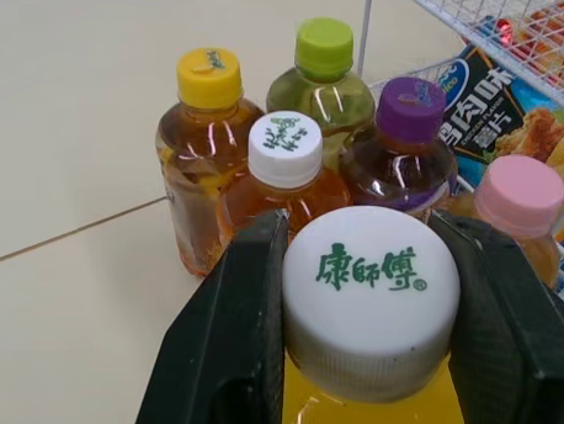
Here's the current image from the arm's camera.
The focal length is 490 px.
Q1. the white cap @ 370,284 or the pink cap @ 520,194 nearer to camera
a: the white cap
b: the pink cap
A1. a

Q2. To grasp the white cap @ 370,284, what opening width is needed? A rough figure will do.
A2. 1 inch.

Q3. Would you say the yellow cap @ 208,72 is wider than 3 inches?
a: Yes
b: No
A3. b

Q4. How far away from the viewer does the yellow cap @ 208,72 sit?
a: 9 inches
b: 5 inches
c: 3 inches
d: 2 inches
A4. a

